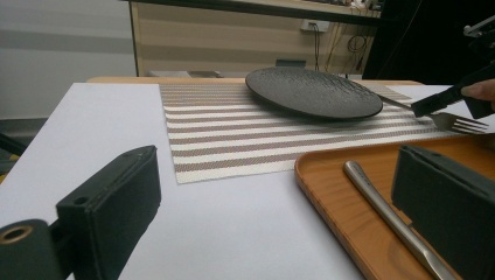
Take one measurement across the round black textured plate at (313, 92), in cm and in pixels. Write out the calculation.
True size ~ 19.9 cm
Edge pixels: (247, 78), (380, 107)
Size in pixels = sqrt((380 - 247)**2 + (107 - 78)**2) = 136 px
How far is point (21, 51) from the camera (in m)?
1.089
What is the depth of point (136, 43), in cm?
125.1
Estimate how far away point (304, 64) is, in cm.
164.8
